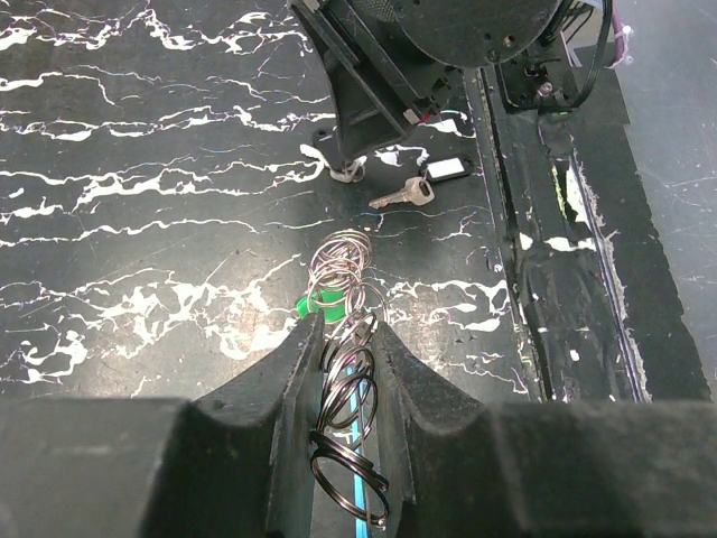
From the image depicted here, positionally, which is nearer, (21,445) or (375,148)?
(21,445)

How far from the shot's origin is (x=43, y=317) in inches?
12.12

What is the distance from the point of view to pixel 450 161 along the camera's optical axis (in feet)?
1.205

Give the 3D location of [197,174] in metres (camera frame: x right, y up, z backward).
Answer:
(-0.123, 0.079, -0.353)

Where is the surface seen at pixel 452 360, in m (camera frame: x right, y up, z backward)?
(0.073, -0.063, -0.314)

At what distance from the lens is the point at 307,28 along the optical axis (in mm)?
245

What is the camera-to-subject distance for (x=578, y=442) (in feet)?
0.102

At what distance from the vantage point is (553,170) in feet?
1.229

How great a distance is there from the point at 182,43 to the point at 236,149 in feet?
0.423

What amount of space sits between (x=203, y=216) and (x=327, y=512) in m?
0.229

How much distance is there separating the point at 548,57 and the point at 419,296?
0.267 meters

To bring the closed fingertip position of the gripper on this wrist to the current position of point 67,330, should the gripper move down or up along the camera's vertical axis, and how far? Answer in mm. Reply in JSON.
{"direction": "down", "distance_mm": 22}

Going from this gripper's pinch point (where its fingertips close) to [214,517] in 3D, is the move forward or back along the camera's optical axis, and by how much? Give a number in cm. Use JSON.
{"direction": "back", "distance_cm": 11.0}

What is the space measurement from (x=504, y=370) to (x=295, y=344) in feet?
0.792

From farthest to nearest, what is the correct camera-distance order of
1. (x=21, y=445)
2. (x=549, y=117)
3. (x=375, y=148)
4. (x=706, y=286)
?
1. (x=549, y=117)
2. (x=706, y=286)
3. (x=375, y=148)
4. (x=21, y=445)

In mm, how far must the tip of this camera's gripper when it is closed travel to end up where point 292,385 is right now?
63

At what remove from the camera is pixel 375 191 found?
35.7 centimetres

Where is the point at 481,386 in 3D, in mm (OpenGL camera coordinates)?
(92, -80, -309)

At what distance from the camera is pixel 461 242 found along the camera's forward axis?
34.6 centimetres

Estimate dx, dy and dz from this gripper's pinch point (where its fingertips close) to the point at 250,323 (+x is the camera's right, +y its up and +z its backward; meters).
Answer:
(-0.070, -0.018, -0.166)

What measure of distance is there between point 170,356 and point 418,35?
25.5 centimetres

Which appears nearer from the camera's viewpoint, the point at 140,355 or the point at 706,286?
the point at 140,355

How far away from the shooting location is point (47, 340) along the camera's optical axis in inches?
11.92

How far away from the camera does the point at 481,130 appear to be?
384mm

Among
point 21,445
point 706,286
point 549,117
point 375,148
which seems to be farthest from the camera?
point 549,117

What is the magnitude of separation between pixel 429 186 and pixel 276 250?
0.441 feet

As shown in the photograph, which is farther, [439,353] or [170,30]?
[170,30]
